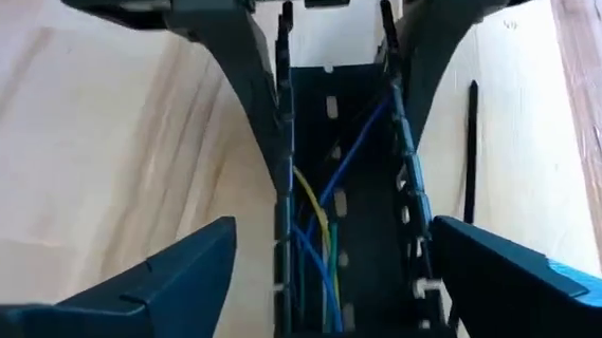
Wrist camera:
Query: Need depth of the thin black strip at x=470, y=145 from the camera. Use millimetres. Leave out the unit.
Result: 162
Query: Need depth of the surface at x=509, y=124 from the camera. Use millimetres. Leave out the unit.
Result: 165
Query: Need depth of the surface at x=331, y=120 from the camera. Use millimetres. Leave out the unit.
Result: 159
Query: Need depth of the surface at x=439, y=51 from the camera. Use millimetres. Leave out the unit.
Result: 120
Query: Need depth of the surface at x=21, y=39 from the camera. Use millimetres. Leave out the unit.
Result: 205
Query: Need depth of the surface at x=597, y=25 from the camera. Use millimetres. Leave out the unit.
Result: 185
